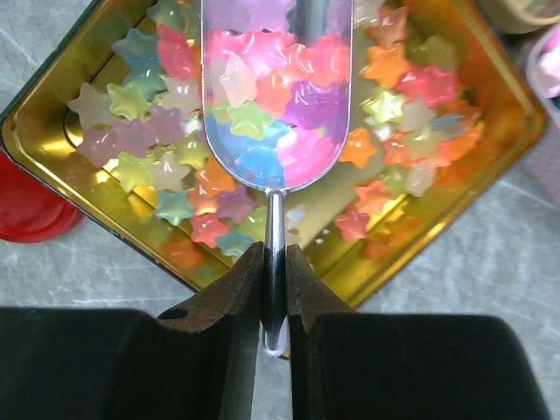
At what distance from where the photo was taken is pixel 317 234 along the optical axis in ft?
0.675

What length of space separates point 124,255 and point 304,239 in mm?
108

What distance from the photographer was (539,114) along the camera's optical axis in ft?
0.499

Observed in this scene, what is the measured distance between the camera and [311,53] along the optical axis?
131mm

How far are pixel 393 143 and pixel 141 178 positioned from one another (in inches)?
5.45

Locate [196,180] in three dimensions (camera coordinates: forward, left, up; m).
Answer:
(0.185, 0.049, 0.015)

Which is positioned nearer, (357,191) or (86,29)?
(86,29)

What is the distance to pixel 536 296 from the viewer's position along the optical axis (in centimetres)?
24.8

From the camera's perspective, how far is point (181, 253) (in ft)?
0.599

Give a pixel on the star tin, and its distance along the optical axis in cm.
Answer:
(490, 122), 18.4 cm

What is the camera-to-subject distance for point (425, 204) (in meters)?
0.187

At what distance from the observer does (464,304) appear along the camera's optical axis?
0.795 feet

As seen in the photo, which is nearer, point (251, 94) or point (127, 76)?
point (251, 94)

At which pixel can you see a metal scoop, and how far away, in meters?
(277, 97), 0.132 meters

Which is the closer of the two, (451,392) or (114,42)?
(451,392)

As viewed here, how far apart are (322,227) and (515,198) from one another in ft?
0.427

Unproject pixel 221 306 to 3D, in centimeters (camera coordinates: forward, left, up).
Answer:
(8.2, 1.5, -2.3)

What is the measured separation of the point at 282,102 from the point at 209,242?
0.097 metres

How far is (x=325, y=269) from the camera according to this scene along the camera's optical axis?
21.2 cm
